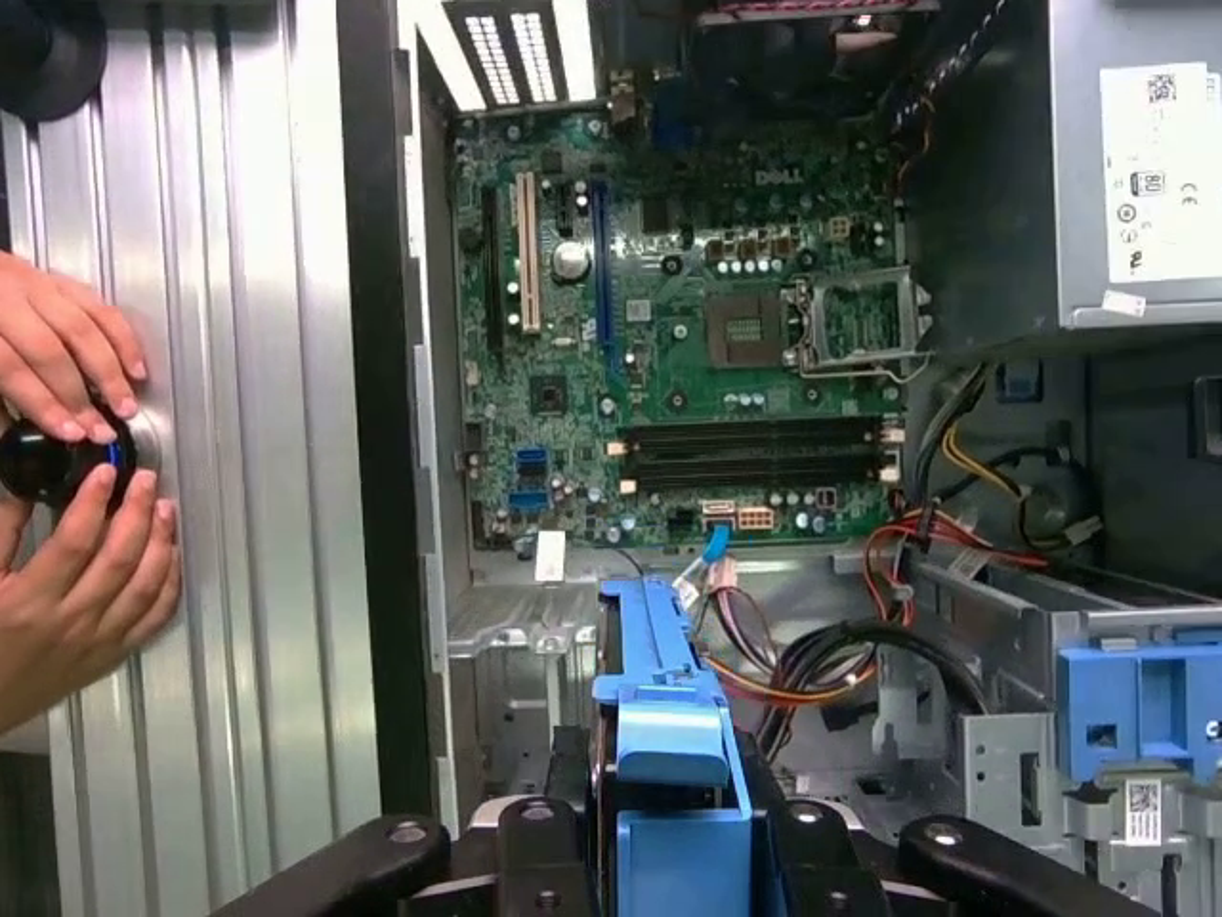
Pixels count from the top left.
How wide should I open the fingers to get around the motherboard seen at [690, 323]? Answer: 9.7 inches
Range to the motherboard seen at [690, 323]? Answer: 16.5 inches
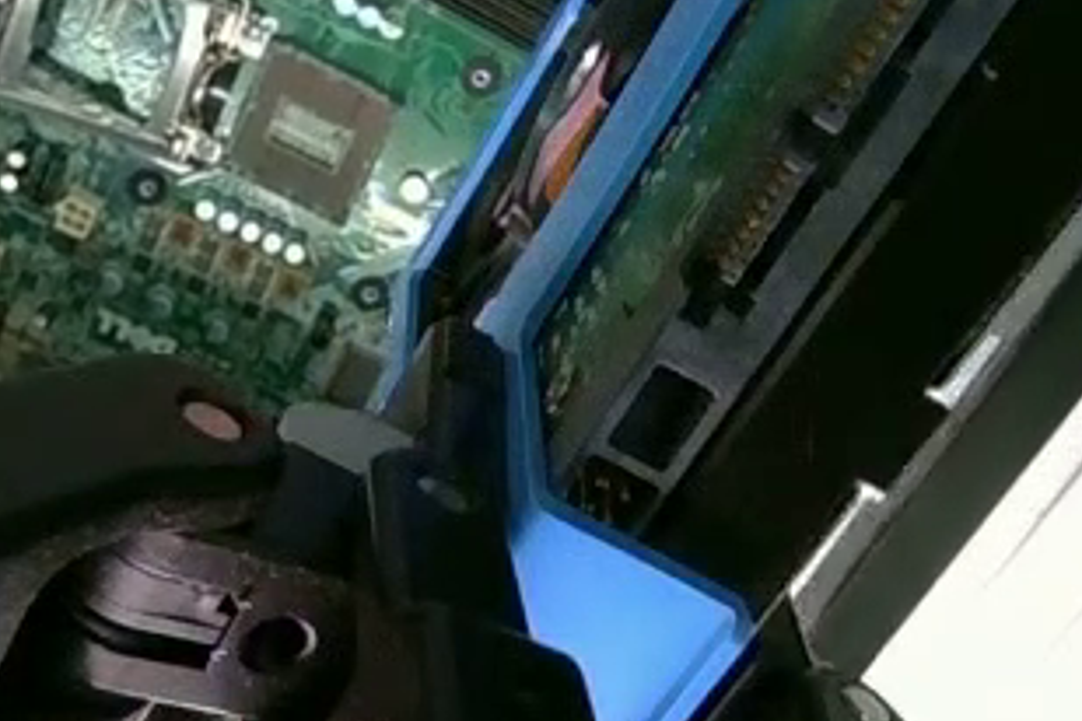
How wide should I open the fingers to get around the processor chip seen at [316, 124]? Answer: 1.6 inches
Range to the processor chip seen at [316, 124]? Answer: 16.1 inches
